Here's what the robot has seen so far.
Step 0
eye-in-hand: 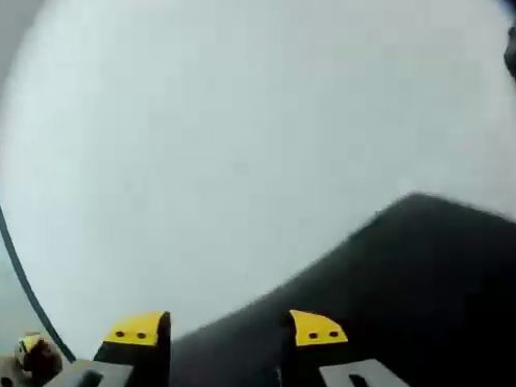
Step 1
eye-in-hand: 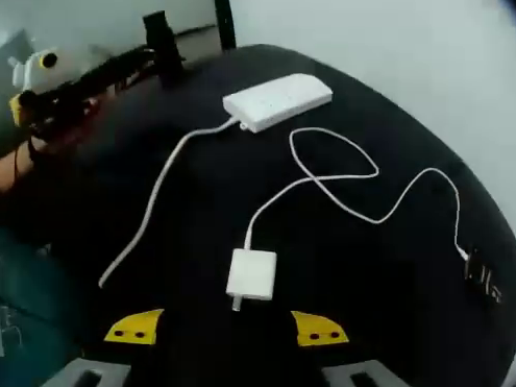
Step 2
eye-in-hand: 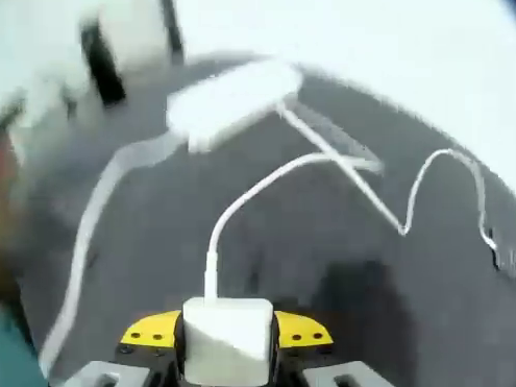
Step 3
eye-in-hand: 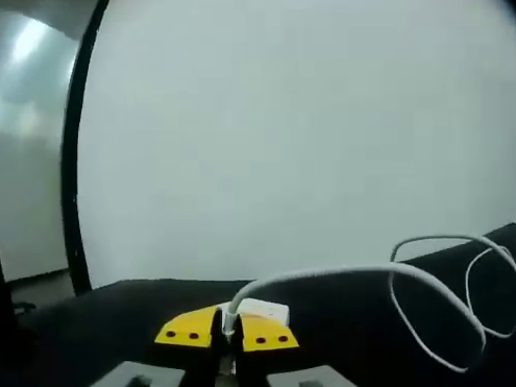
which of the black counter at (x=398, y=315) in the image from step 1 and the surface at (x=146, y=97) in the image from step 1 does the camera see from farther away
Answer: surface at (x=146, y=97) in the image from step 1
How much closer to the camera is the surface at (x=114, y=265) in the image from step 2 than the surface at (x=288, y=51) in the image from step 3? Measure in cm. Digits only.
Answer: 26.1
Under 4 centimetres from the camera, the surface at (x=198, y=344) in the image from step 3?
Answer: no
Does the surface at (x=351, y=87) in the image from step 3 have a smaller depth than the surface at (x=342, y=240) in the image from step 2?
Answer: no
